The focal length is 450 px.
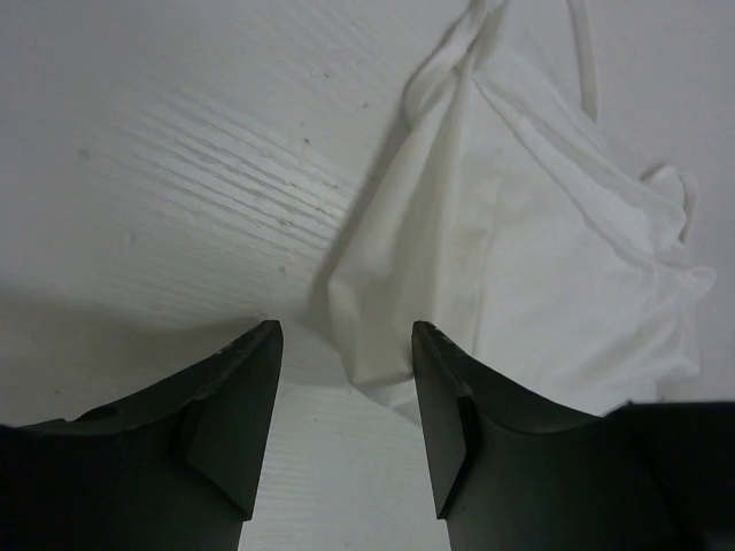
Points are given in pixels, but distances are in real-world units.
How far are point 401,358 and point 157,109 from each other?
0.409 ft

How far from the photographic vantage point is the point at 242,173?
0.467 feet

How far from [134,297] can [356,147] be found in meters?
0.09

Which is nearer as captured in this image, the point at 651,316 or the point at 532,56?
the point at 532,56

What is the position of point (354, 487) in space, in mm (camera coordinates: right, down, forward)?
(-2, 89, 193)

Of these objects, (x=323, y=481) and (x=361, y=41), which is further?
(x=323, y=481)

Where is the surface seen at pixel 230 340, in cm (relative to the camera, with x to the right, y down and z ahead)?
(-4.3, 1.9, 14.9)

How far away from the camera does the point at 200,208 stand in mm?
136

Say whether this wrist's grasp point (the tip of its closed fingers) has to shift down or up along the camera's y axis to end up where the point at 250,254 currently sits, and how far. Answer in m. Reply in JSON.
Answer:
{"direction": "up", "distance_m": 0.026}

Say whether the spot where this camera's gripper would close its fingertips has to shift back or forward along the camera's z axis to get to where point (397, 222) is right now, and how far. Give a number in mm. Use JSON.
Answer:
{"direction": "forward", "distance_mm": 32}

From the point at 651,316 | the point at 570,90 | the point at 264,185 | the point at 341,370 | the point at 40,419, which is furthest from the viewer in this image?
the point at 651,316

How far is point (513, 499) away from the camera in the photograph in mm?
60

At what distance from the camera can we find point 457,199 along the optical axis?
199mm

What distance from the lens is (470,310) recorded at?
218 mm

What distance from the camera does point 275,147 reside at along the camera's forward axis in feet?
0.48

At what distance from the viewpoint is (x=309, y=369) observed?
169 mm

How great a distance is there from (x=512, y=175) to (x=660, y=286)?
0.21 metres

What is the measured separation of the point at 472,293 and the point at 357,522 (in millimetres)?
117

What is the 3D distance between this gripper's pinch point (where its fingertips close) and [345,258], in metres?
0.03

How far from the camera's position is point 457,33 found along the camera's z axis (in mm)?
185

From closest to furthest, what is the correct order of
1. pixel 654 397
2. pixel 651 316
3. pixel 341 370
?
1. pixel 341 370
2. pixel 651 316
3. pixel 654 397

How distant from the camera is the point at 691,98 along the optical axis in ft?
1.07

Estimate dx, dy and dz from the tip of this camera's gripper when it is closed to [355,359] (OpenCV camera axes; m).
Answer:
(0.003, 0.014, 0.029)

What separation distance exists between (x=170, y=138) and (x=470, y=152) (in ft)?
0.42

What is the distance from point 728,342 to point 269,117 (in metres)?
0.55

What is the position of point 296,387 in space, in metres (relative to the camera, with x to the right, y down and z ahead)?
(-0.023, 0.039, 0.167)

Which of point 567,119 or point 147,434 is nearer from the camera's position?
point 147,434
